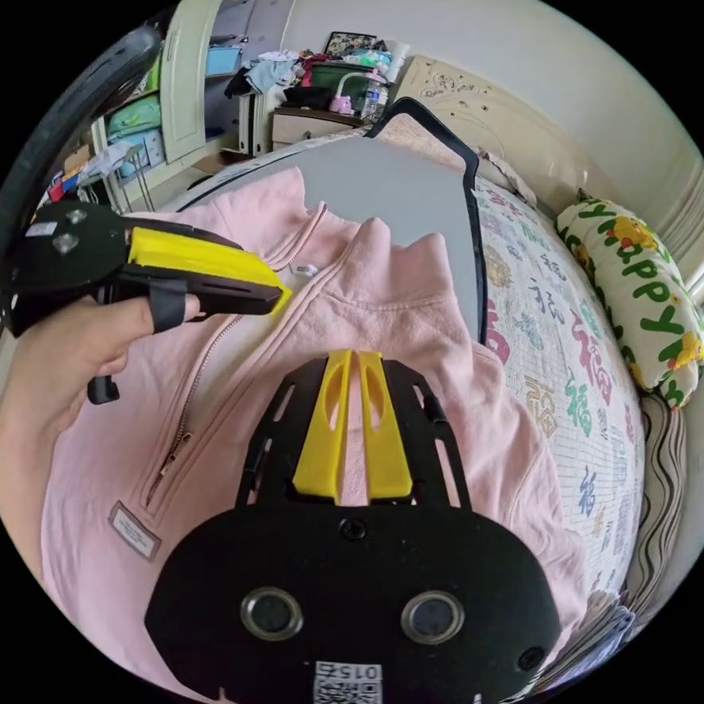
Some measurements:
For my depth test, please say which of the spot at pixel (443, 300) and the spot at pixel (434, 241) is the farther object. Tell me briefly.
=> Looks like the spot at pixel (434, 241).
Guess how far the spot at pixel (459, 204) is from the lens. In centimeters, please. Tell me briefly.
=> It's 48.7 centimeters away.
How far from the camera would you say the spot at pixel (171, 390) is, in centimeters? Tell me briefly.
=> 14.1 centimeters, roughly.
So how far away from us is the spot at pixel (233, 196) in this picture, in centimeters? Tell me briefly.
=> 20.7 centimeters.
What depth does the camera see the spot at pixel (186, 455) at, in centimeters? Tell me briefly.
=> I'd say 12.0 centimeters.
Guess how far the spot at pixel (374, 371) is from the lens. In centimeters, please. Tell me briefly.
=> Roughly 10.5 centimeters.
